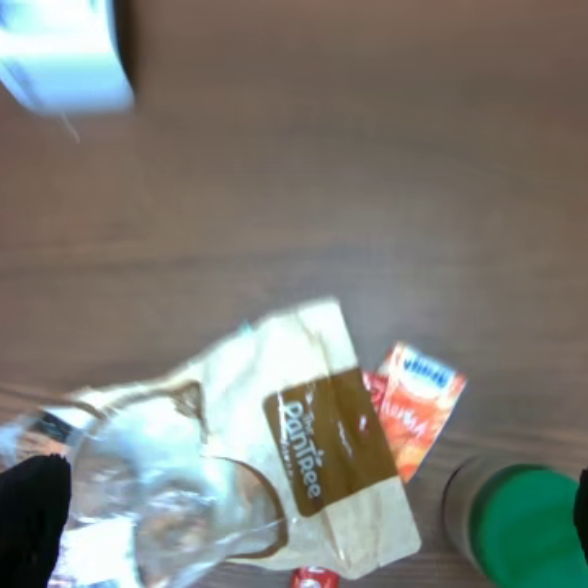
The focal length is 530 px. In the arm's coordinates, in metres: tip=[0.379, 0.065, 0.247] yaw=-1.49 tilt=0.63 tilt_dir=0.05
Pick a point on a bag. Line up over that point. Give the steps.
Bag: pixel (281, 441)
Spot straight below the gripper: (319, 426)
Gap right in the picture ≈ -0.021 m
Gap up in the picture ≈ -0.008 m
Picture right, in the arm's axes = (cos(yaw), sin(yaw)) = (cos(-1.49), sin(-1.49)) = (0.081, -0.997)
Picture up, in the arm's axes = (-sin(yaw), cos(yaw)) = (0.997, 0.081)
Move = gap right × picture right + gap up × picture up = -0.021 × (0.081, -0.997) + (-0.008) × (0.997, 0.081) = (-0.010, 0.020) m
New position = tip + move = (0.379, 0.065) + (-0.010, 0.020) = (0.369, 0.085) m
Length of the move = √((-0.010)² + 0.020²) = 0.022 m
Lined up already (within 0.02 m)? 0.022 ≥ 0.02, so no
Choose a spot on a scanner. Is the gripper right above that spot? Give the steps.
Scanner: pixel (53, 48)
Spot straight below the gripper: (319, 426)
Gap right in the picture ≈ -0.178 m
Gap up in the picture ≈ 0.241 m
Picture right, in the arm's axes = (cos(yaw), sin(yaw)) = (cos(-1.49), sin(-1.49)) = (0.081, -0.997)
Picture up, in the arm's axes = (-sin(yaw), cos(yaw)) = (0.997, 0.081)
Move = gap right × picture right + gap up × picture up = -0.178 × (0.081, -0.997) + 0.241 × (0.997, 0.081) = (0.226, 0.197) m
New position = tip + move = (0.379, 0.065) + (0.226, 0.197) = (0.605, 0.262) m
Length of the move = √(0.226² + 0.197²) = 0.300 m
Lined up (within 0.02 m)? 0.300 ≥ 0.02, so no
